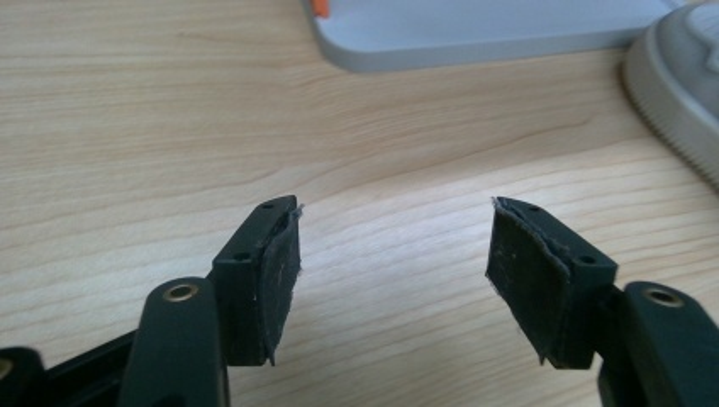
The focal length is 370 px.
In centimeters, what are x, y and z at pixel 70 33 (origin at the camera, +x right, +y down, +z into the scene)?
(-14.2, -8.4, 17.9)

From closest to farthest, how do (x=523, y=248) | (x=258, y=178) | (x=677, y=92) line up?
1. (x=523, y=248)
2. (x=258, y=178)
3. (x=677, y=92)

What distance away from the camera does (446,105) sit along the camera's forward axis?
0.180 m

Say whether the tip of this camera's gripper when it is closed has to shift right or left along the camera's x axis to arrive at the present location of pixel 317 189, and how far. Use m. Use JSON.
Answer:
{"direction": "left", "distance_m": 0.026}

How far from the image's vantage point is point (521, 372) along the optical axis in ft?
0.387

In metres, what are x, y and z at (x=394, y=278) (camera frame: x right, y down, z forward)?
(0.012, 0.027, 0.130)

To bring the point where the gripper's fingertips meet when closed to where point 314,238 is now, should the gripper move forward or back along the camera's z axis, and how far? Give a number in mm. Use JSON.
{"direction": "forward", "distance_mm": 22}

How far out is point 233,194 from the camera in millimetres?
142

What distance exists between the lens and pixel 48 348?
10.8cm

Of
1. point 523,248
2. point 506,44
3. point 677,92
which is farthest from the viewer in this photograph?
point 506,44

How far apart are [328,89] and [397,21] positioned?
60 mm

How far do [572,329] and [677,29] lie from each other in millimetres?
190

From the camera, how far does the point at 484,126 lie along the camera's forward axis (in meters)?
0.176

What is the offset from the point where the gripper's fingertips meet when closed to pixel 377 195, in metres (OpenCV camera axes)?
(-0.003, -0.011, 0.035)

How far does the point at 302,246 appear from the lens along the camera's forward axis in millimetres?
133

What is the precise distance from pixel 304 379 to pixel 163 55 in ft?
0.534

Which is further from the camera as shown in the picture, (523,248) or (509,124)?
(509,124)

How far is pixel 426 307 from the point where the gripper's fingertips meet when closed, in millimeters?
34

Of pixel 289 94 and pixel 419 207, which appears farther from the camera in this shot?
pixel 289 94

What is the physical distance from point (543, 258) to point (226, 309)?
6.5 cm

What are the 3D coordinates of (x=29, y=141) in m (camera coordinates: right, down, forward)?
(-0.130, -0.025, 0.144)

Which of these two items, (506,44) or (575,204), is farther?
(506,44)

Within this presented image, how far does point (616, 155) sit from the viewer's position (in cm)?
17.5

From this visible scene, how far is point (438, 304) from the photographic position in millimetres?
127

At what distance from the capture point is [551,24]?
0.698 ft

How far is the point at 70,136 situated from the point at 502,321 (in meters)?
0.181

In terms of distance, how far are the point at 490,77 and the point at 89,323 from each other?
0.204 m
